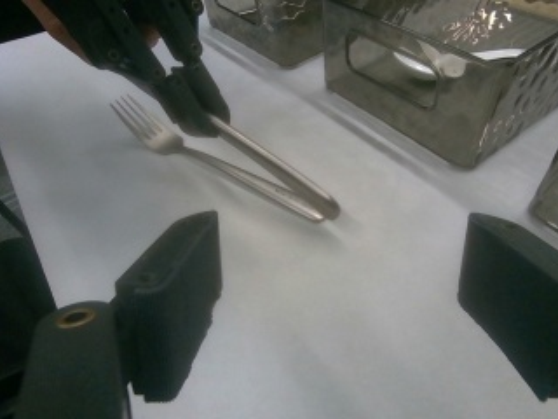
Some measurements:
<question>Need to know the nearer one: the fork at column 166, row 140 or the spot at column 269, row 280.</question>
<answer>spot at column 269, row 280</answer>
<question>What's the distance from my viewpoint to the spot at column 224, row 240? [inches] A rough figure will do. Number only.</question>
<answer>9</answer>
<question>how about the spot at column 156, row 166, is it farther than 5 inches from the camera</question>
<answer>Yep</answer>
<question>Depth of the spot at column 281, row 130 from the viewer? [inches] A rough figure will do. Number only.</question>
<answer>12</answer>
<question>What distance is the spot at column 309, row 269 from the camera at? [inches] A rough figure will do. Number only.</question>
<answer>8</answer>
<question>Identify the one closer to the camera: the spot at column 286, row 35 or the spot at column 389, row 109.</question>
<answer>spot at column 389, row 109</answer>
<question>So how far is the fork at column 166, row 140 from the spot at column 156, row 166? [inches] A rough figure will do. Number only.</question>
<answer>1</answer>
